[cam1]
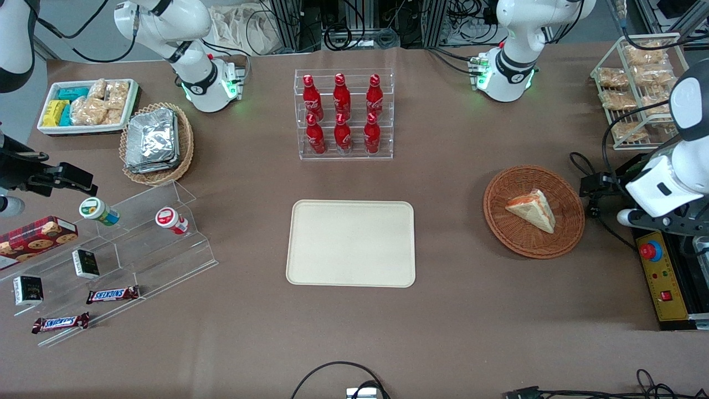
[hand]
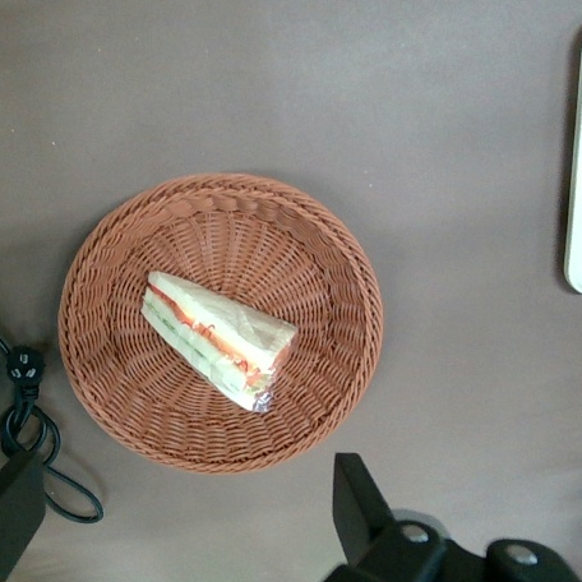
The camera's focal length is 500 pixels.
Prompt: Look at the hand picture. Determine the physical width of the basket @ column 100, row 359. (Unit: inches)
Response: 11.4 inches

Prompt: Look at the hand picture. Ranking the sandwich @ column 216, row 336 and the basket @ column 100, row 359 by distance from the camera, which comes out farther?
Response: The basket

